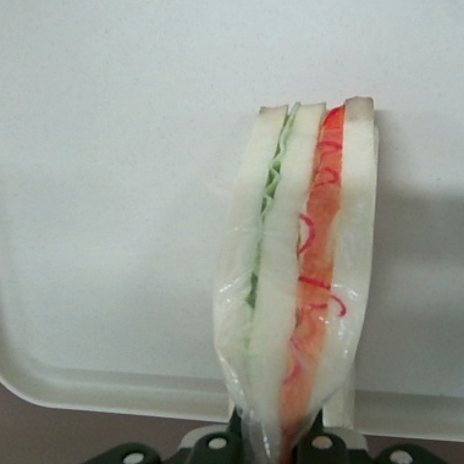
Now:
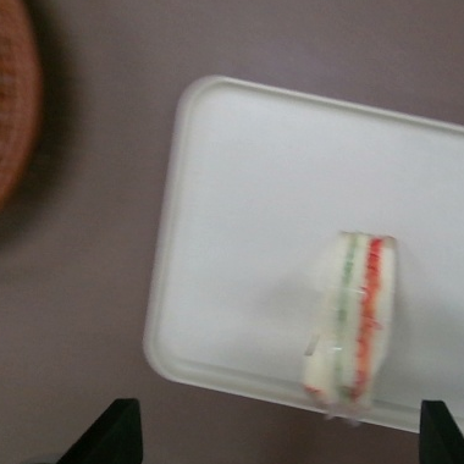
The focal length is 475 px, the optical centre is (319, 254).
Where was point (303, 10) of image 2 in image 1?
out of view
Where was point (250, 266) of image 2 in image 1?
[113, 194]
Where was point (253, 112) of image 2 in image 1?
out of view
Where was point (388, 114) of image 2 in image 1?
out of view
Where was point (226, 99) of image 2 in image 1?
out of view
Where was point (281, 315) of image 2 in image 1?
[189, 272]
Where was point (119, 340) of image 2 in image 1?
out of view
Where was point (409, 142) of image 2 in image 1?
out of view
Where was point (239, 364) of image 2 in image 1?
[145, 364]
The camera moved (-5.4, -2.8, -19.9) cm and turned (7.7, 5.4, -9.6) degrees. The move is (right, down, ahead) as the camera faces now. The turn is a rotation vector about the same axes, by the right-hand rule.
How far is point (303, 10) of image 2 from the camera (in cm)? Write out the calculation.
Same point in image 1: out of view, so can't triangulate
Estimated depth ≈ 38.0 cm
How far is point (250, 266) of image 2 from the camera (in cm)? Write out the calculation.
Same point in image 1: (113, 194)
Lens distortion: small
With the camera's turn undone = (113, 194) rotated by (-7.7, -5.4, 9.6) degrees = (69, 218)
Shift in x = 69 − 250 = -181 px
Pixels from centre = 69 − 319 = -250 px
Depth = (focal length × move right − pixels from centre × move ahead) ÷ shift = (475 × (-5.4) − (-250) × (-19.9)) ÷ (-181) = (-2565 − 4975) ÷ (-181) = -7540 ÷ (-181) = 41.7 cm
